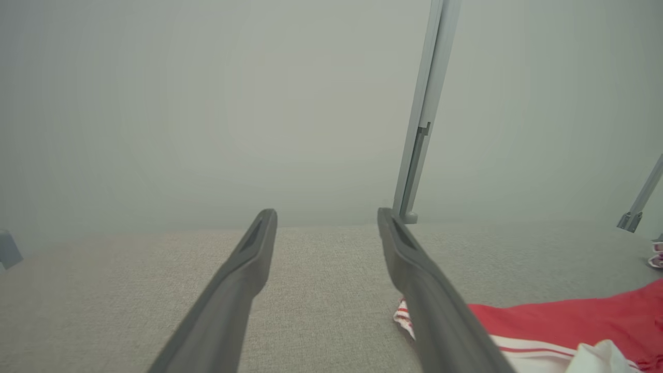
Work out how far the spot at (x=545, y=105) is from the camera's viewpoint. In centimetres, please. 72.3 centimetres.
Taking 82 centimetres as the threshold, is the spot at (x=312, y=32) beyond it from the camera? No.
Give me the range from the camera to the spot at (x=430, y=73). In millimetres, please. 646 millimetres.
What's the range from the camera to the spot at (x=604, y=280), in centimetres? 31.8 centimetres.
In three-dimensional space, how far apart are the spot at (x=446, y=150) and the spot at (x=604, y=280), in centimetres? 47.0 centimetres.
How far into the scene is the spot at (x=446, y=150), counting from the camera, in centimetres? 71.8 centimetres.
